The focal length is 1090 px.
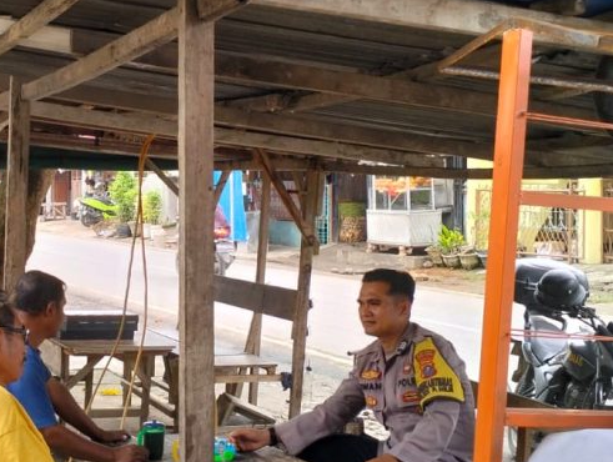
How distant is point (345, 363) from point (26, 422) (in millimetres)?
9387

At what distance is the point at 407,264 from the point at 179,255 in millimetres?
21503

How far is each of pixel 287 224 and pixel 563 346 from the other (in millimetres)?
23864

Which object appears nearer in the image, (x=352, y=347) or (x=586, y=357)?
(x=586, y=357)

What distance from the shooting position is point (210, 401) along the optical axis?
10.7 ft

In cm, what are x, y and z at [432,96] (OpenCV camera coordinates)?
(50, -54, 445)

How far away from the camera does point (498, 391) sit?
8.17ft

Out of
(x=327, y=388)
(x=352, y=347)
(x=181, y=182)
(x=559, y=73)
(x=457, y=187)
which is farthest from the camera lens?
(x=457, y=187)

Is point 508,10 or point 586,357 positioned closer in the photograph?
point 508,10

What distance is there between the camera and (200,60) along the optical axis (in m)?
3.24

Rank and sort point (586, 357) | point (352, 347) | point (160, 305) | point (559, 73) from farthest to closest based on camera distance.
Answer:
point (160, 305), point (352, 347), point (586, 357), point (559, 73)

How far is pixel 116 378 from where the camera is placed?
11.1 m

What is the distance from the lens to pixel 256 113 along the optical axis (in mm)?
5759

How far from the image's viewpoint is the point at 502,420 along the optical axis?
8.21ft

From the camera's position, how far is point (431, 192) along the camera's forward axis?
25803 millimetres

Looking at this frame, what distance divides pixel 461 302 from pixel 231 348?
30.1ft

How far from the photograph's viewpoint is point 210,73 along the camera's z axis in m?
3.27

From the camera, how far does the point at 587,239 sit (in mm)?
23881

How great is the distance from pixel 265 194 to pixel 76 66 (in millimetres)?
4566

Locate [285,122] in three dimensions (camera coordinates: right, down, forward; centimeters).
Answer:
(-12, -60, 601)

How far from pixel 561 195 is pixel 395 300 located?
209cm

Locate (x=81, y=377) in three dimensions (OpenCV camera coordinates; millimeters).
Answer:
(-1678, 1100, 8039)

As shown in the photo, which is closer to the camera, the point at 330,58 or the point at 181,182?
the point at 181,182
